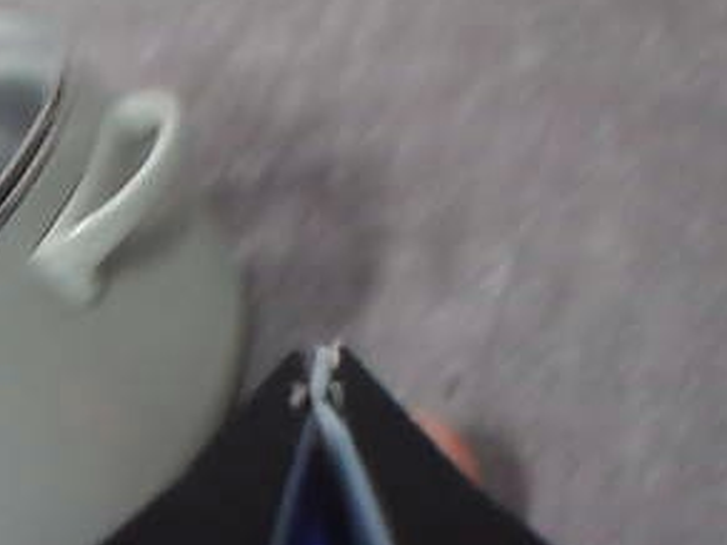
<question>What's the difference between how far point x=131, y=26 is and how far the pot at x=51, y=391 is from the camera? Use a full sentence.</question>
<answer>The camera's distance to point x=131, y=26 is greater than its distance to the pot at x=51, y=391 by 40.2 cm.</answer>
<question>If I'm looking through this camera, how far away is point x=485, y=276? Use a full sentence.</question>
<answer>From the lens, point x=485, y=276 is about 41.3 cm away.</answer>
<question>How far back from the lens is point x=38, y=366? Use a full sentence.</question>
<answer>The estimated depth of point x=38, y=366 from the camera is 32.6 cm.</answer>
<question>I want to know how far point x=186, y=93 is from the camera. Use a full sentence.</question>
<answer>The estimated depth of point x=186, y=93 from the camera is 62.7 cm.</answer>
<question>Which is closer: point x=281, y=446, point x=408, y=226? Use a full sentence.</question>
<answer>Between point x=281, y=446 and point x=408, y=226, the one that comes first in depth is point x=281, y=446.</answer>
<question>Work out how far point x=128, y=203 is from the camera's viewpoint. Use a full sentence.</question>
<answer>As far as I can tell, point x=128, y=203 is 31.8 cm from the camera.</answer>
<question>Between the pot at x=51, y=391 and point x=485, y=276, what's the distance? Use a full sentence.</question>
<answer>The straight-line distance between the pot at x=51, y=391 and point x=485, y=276 is 16.2 cm.</answer>
